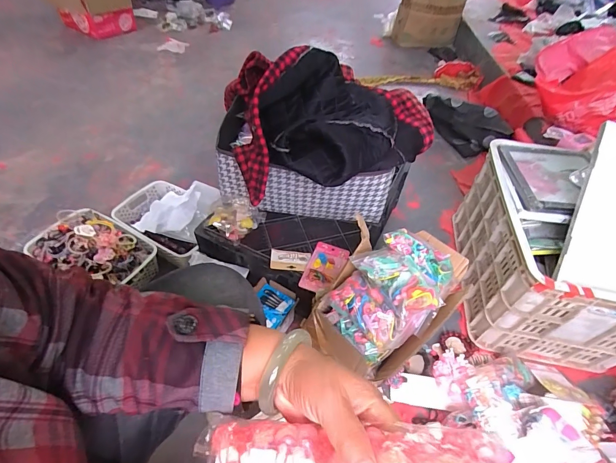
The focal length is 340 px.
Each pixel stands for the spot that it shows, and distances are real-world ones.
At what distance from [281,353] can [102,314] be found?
157mm

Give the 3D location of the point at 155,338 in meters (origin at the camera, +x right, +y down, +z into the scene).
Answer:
(-0.128, 0.089, 0.282)

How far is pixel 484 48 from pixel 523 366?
5.331ft

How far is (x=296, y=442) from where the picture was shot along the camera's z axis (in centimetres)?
26.3

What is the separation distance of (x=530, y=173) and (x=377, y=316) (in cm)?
58.4

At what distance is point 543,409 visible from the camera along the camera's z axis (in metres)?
0.67

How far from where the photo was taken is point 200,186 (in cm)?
102.7

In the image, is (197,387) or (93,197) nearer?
(197,387)

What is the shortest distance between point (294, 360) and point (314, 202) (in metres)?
0.56

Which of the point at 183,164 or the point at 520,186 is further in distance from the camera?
the point at 183,164

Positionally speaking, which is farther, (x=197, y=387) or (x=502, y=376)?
(x=502, y=376)

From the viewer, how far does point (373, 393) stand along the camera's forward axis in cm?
26.2

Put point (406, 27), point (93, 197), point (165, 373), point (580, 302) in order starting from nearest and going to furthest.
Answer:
point (165, 373) < point (580, 302) < point (93, 197) < point (406, 27)

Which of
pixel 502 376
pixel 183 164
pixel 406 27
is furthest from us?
pixel 406 27

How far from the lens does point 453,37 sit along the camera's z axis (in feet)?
6.84

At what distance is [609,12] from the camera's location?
178.1 cm

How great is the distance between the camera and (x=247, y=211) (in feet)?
2.65

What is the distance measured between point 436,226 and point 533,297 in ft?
1.57

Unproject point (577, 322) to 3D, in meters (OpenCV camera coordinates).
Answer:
(0.568, 0.192, 0.709)

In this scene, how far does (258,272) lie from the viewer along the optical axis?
801 mm

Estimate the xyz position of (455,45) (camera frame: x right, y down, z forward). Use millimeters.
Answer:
(934, -1178, 2139)

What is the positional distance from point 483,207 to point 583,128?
0.57 meters

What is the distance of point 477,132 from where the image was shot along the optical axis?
4.723 feet
